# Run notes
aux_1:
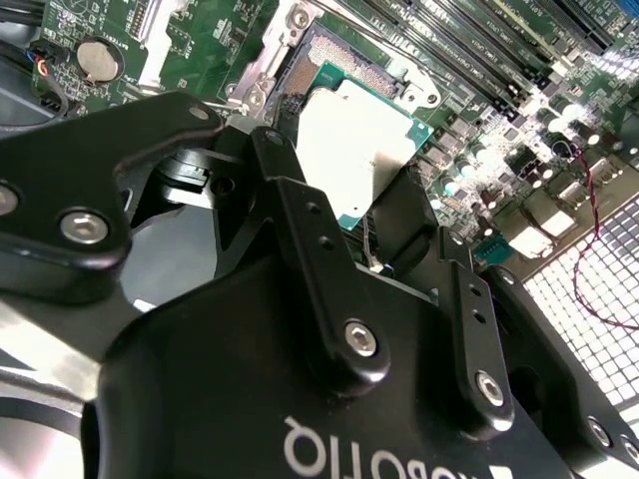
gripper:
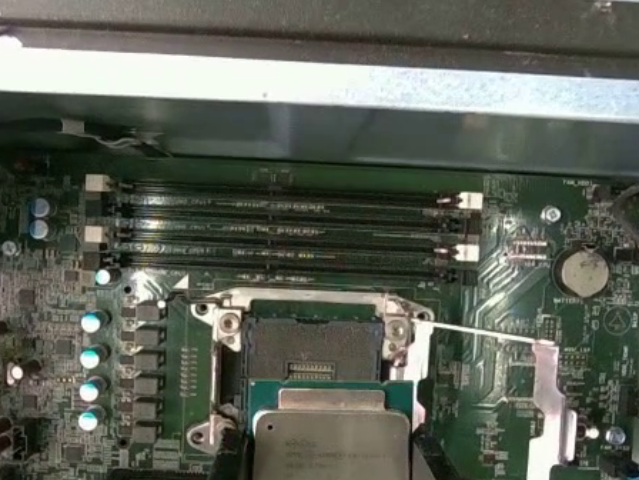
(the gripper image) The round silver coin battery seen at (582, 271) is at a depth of two hundred thirty-six millimetres.
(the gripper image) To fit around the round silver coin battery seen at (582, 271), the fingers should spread twenty-one millimetres.
